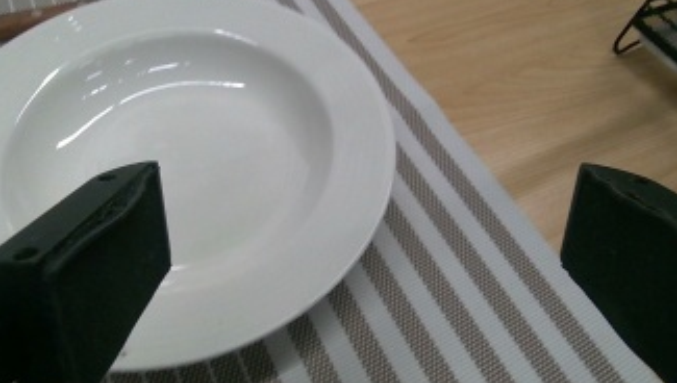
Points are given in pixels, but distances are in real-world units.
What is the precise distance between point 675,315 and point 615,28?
34.1 cm

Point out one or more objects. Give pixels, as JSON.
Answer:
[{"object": "fork", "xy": [23, 17]}]

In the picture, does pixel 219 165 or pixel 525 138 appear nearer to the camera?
pixel 219 165

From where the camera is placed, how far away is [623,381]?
20.2 cm

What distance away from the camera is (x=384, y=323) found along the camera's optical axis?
20.7 cm

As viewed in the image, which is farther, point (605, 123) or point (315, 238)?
point (605, 123)

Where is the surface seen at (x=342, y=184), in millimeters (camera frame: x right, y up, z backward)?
(2, 3, -211)

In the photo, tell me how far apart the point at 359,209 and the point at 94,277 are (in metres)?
0.138

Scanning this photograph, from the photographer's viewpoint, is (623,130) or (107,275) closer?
(107,275)

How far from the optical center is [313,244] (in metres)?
0.194

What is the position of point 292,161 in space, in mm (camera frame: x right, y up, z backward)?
(-24, 16, -240)

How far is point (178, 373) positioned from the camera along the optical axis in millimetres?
190

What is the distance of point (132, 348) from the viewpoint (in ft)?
0.531

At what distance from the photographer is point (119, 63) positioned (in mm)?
247

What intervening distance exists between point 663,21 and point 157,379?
381 mm

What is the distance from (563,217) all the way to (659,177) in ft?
0.239

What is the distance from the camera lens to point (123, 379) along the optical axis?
0.613 feet

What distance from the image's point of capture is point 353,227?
0.195 meters
